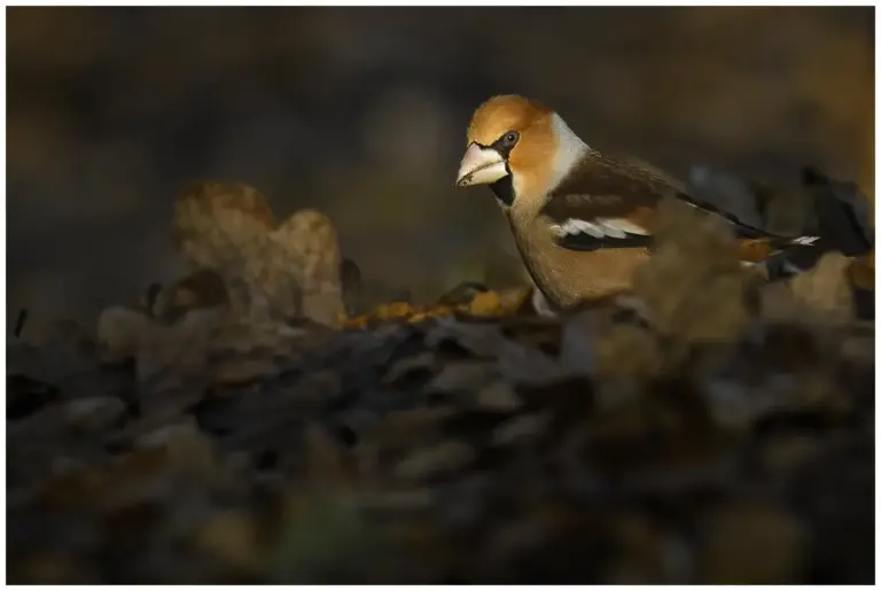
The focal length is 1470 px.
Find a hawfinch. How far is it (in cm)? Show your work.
Location: (576, 202)
Edge pixels: (469, 147), (758, 261)
Apparent span = sqrt((758 - 469)^2 + (261 - 147)^2) = 311 px
Actual span: about 14.0 cm
Depth = focal length * actual span / apparent span = 1470 * 14.0 / 311 = 66.2 cm
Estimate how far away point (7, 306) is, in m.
0.67
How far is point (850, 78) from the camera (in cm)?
65.9
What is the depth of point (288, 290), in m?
0.67
